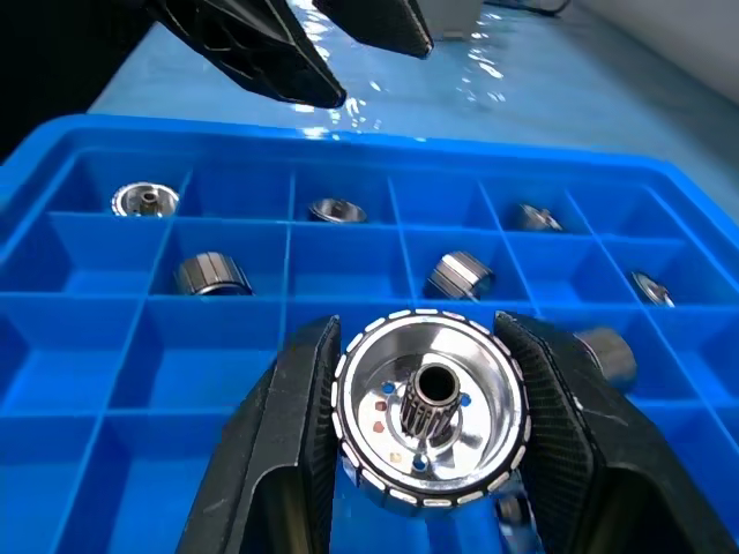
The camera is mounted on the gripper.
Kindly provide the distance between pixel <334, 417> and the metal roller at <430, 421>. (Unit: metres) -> 0.016 metres
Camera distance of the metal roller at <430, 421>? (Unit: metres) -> 0.076 metres
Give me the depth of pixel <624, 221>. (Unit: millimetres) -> 277 millimetres
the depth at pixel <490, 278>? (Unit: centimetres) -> 21.8 centimetres
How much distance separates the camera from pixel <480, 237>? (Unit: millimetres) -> 232 millimetres
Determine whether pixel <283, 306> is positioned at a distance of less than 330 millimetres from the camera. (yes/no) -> yes
